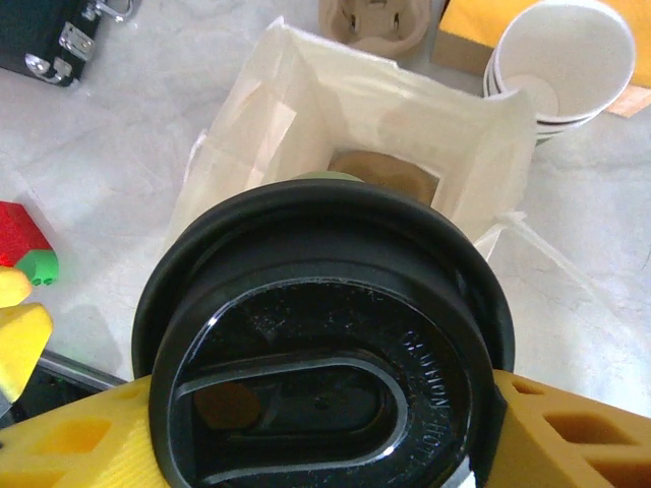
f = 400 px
**Question:** Not the pixel distance, the real one: how far is pixel <477, 212> from pixel <527, 319> in inches? Answer in JSON.
**Answer:** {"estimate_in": 9.7}

**Question:** What's the depth to pixel <215, 382> in inches? Answer in JSON.
**Answer:** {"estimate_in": 3.0}

**Question:** Please tell me the depth of pixel <527, 319> as seen from the camera. Give it in inches. Answer in JSON.
**Answer:** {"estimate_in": 15.7}

**Question:** how far pixel <145, 34> from pixel <20, 202>
Give it in inches. Answer in JSON.
**Answer:** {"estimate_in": 10.4}

**Question:** How far is pixel <20, 202> from me, looking through this camera in inches? Answer in JSON.
**Answer:** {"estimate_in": 19.8}

**Question:** what is distance between pixel <32, 354> and pixel <302, 431>
Give it in inches. Answer in JSON.
**Answer:** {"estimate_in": 6.0}

